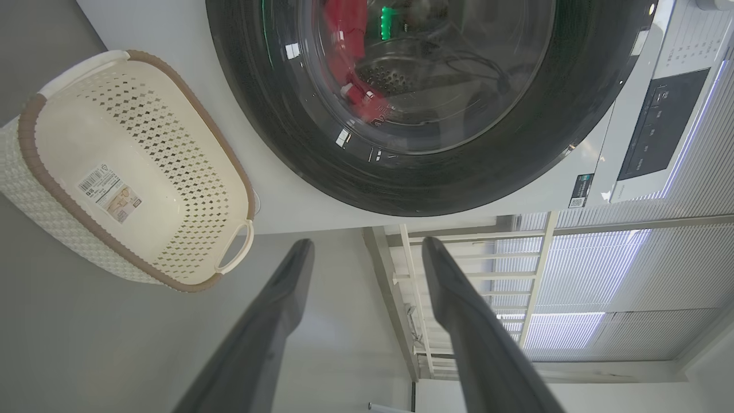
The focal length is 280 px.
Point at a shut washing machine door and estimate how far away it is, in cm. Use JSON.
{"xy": [320, 143], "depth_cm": 41.5}
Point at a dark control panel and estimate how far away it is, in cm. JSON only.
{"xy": [659, 132], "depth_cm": 37.4}
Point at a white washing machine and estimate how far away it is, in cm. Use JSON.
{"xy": [144, 22], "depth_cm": 36.5}
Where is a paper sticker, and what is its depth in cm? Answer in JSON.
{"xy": [108, 192], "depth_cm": 40.9}
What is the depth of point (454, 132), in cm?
41.4
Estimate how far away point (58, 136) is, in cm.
35.3
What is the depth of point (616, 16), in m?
0.27
